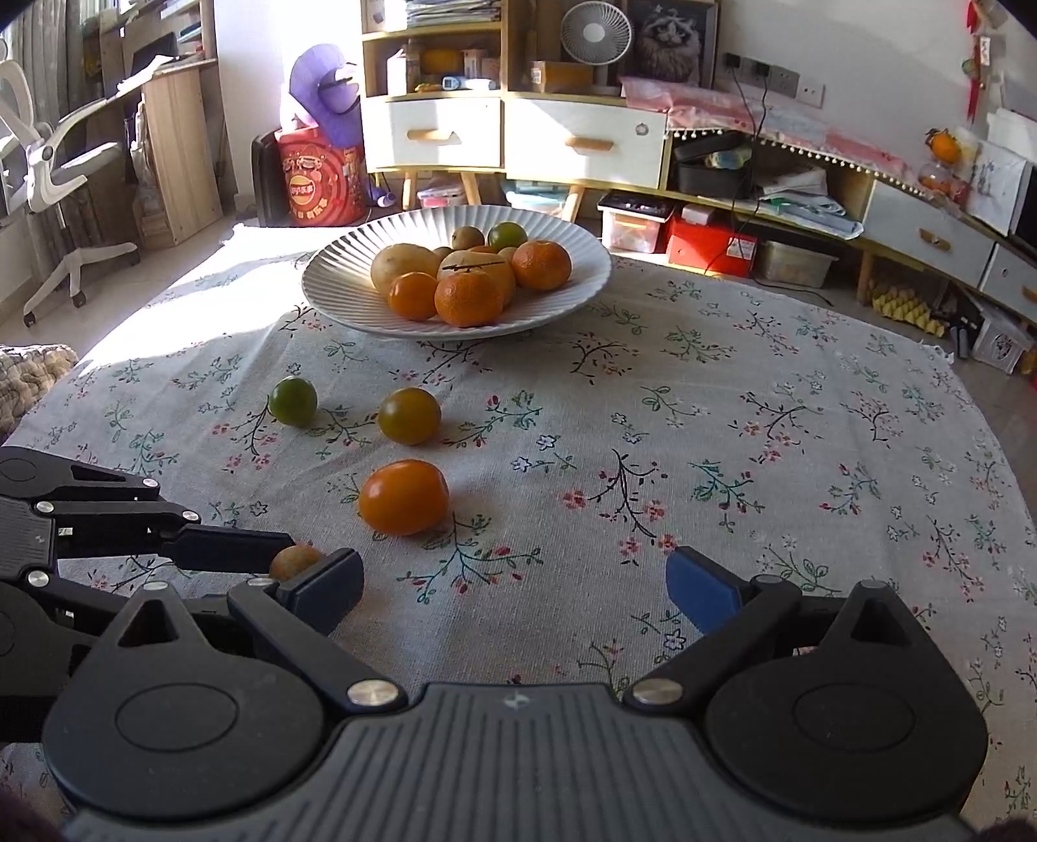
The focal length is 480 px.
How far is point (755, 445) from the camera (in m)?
0.235
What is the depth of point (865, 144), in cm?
79.3
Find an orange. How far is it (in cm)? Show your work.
Position in the image: (405, 498)
Endpoints: (359, 513), (446, 484)
Span in pixels = sqrt((446 - 359)^2 + (513 - 484)^2) = 92 px
Physical span ≈ 3.8 cm
Depth = focal length * physical span / span in pixels = 480 * 3.8 / 92 = 19.8 cm
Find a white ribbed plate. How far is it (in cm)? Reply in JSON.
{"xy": [336, 279], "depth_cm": 30.2}
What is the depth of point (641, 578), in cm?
18.0
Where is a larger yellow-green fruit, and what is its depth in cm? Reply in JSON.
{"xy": [401, 258], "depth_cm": 29.1}
